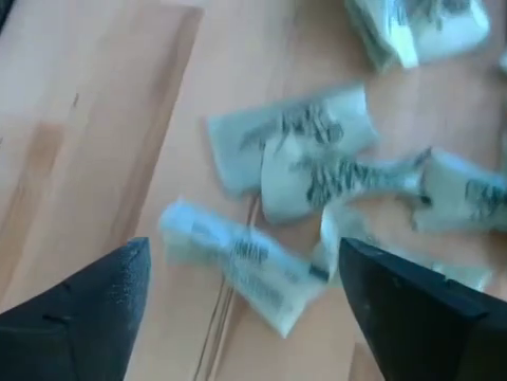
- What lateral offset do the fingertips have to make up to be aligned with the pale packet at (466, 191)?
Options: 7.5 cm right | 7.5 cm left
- 7.5 cm right
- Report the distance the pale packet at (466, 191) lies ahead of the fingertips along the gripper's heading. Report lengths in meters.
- 0.014 m
